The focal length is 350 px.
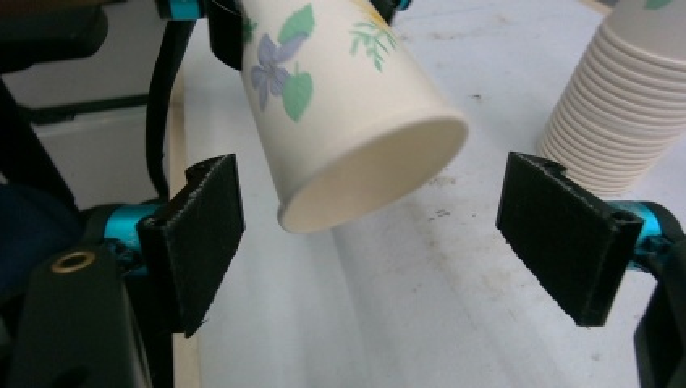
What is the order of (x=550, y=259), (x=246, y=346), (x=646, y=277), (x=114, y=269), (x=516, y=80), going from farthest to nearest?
(x=516, y=80) > (x=646, y=277) > (x=246, y=346) > (x=550, y=259) > (x=114, y=269)

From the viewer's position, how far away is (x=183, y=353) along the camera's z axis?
0.180 metres

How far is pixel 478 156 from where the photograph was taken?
271mm

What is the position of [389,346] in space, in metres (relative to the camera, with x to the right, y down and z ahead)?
(0.025, 0.079, 0.181)

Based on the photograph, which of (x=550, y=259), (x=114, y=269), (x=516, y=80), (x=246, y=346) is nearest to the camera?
(x=114, y=269)

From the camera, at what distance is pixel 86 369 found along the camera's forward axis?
4.6 cm

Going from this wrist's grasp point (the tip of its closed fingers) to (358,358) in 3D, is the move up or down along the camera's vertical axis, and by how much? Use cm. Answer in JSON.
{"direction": "down", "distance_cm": 7.5}

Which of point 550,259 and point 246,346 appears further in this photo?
point 246,346

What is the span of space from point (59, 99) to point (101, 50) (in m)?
0.368

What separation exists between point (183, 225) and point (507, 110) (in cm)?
30.5

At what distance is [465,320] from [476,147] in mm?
143

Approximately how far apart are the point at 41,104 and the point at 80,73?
0.720 feet

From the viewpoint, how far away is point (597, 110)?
0.212 meters

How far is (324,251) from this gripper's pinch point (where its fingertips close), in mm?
111

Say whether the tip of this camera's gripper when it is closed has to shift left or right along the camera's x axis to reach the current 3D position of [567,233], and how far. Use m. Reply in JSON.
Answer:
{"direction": "right", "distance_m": 0.045}

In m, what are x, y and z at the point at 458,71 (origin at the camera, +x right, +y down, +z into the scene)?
(0.117, -0.123, 0.349)

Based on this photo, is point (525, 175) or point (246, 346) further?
point (246, 346)

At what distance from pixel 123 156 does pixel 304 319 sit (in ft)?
4.138

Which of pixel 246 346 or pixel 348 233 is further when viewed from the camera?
pixel 348 233

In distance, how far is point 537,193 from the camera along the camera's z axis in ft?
0.310

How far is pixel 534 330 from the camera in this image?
0.185 metres

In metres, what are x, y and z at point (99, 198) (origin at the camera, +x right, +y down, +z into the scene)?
(-0.752, 0.010, 1.083)

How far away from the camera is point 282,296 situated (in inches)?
7.86

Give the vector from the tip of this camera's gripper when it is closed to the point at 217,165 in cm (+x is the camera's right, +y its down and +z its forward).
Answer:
(-4.4, -1.6, -1.5)

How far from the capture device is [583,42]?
38.7 cm

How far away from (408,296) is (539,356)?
2.78 inches

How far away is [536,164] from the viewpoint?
0.097 metres
